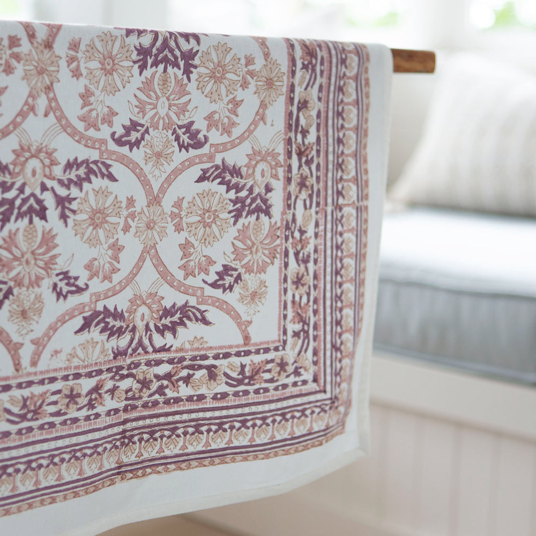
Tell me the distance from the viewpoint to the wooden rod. roughly 104.1 centimeters
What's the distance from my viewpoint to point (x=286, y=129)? roughly 94.2 centimeters
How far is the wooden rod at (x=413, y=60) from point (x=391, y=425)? roughly 61.8 centimeters
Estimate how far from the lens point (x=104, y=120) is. roughly 85.0 centimeters
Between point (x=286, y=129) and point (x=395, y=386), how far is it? roughly 60.2 centimeters
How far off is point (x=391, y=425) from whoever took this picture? roughly 145.5 centimeters
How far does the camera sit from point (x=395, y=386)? roughly 143.0 centimeters
